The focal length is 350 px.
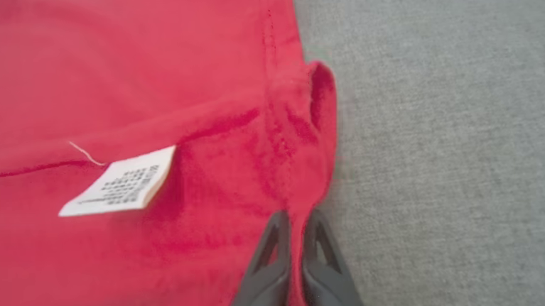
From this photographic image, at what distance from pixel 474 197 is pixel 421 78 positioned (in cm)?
6.0

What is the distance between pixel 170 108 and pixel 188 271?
0.267 ft

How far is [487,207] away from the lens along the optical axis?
10.5 cm

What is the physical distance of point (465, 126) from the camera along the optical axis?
12.7 centimetres

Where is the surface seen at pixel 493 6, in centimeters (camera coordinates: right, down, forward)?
(10.6, -7.1, 16.9)

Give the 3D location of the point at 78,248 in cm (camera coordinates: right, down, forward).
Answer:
(-7.2, 3.6, 13.4)

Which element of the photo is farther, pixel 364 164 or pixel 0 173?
pixel 0 173

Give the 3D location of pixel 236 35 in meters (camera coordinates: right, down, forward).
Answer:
(-0.018, -0.060, 0.197)

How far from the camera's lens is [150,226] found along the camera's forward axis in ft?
0.429

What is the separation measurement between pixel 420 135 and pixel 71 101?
16.5 cm

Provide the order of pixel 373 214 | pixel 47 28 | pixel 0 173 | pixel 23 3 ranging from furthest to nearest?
1. pixel 23 3
2. pixel 47 28
3. pixel 0 173
4. pixel 373 214

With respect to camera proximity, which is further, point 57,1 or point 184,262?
point 57,1

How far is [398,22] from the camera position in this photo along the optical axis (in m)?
0.175

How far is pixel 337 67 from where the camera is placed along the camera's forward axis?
162 mm

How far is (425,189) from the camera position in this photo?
0.114m

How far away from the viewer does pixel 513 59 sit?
14.3cm

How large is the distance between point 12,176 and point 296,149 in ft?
0.424

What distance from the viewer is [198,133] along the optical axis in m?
0.150

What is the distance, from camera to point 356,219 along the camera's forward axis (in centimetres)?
11.3

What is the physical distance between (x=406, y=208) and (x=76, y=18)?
22.1cm

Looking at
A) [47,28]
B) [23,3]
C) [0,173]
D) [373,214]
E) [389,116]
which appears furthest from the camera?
[23,3]

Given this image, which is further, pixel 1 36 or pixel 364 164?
pixel 1 36

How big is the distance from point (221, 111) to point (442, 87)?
0.091 m
